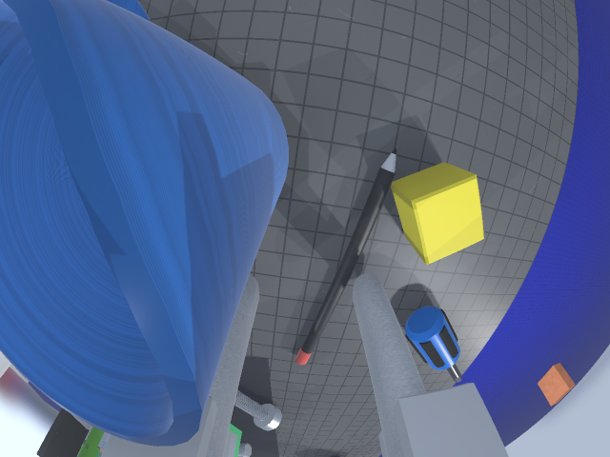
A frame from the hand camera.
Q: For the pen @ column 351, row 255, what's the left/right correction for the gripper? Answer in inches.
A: Right: 0.8in.
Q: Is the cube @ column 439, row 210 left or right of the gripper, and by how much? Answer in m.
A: Right: 0.047m.
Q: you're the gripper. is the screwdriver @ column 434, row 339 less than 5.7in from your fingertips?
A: Yes.
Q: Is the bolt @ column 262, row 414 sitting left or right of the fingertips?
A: Left.
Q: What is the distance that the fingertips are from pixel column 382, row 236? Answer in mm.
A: 43mm.
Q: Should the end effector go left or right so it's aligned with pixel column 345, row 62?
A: Right.
